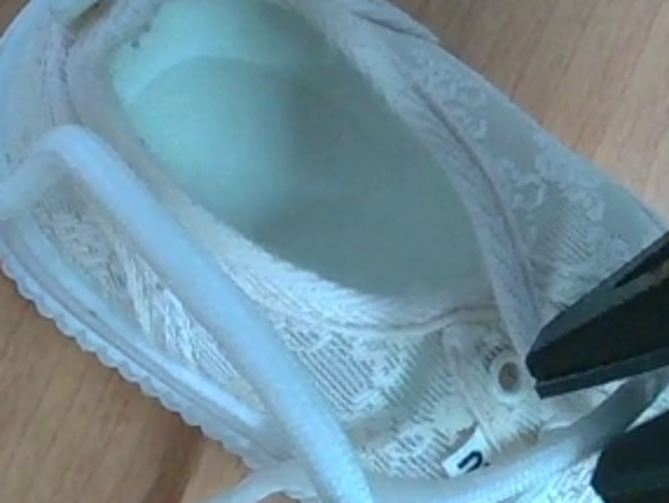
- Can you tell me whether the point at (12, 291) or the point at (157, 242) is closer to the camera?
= point at (157, 242)
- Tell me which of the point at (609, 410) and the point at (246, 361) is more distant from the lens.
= point at (609, 410)
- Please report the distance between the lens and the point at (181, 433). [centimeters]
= 19.1
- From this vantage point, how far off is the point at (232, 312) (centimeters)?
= 9.0
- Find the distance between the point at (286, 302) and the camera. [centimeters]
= 13.4
